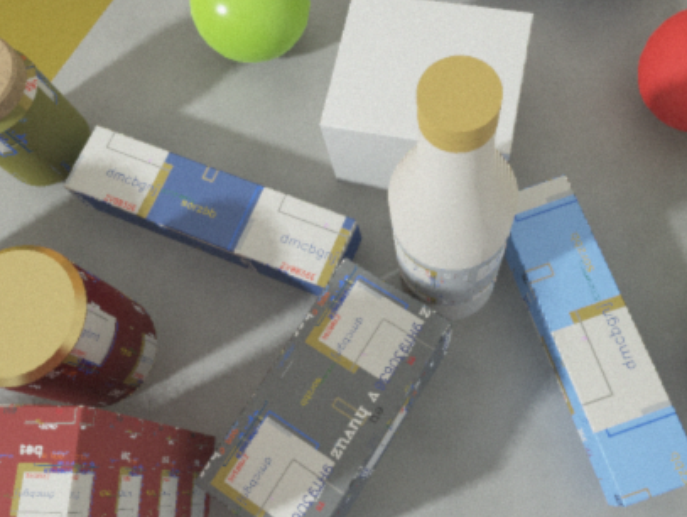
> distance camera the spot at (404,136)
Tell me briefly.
That's 413 mm.
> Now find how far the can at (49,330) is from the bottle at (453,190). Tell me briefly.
About 216 mm apart.
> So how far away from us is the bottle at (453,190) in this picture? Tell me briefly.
The bottle at (453,190) sits about 297 mm away.
